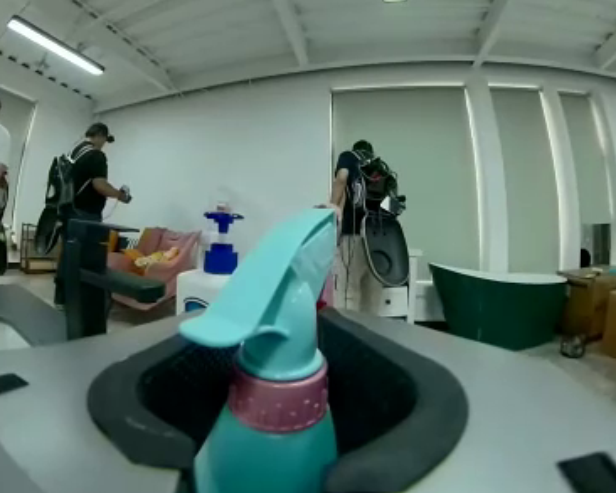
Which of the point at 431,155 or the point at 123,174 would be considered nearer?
the point at 431,155

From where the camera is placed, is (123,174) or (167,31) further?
(123,174)

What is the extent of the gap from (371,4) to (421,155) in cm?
164.4

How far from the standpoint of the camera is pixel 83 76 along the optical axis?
2.345 meters

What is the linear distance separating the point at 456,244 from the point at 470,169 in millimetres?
837

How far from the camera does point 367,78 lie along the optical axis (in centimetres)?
250.2

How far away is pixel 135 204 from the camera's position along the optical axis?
3.127 meters

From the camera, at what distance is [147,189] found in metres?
3.076

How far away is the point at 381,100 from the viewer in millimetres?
2588

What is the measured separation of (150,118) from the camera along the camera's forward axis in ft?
9.911

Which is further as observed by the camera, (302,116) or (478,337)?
(302,116)

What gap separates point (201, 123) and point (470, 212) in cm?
343.9

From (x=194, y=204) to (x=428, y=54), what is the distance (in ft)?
10.713

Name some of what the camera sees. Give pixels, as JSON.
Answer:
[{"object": "spray bottle", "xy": [260, 441]}]

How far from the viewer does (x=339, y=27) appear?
196.2cm

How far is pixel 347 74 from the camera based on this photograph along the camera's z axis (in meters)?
2.537

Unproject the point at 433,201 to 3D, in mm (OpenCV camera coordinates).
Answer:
(1359, -441, 2610)

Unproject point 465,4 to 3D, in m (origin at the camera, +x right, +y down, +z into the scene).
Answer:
(1.586, -2.110, 1.509)
